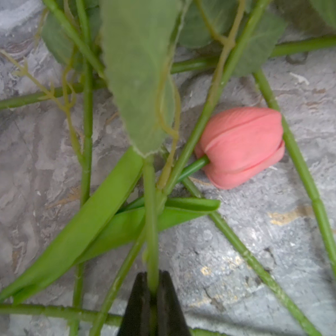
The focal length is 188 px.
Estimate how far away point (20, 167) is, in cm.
11.8
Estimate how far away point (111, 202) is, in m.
0.099
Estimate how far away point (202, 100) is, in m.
0.115
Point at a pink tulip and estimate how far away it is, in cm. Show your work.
Pixel: (240, 146)
Edge pixels: (210, 160), (281, 116)
Apparent size = √((281 − 210)² + (160 − 116)²) = 84 px
True size ≈ 3.7 cm
Depth = focal length × true size / apparent size = 188 × 3.7 / 84 = 8.3 cm
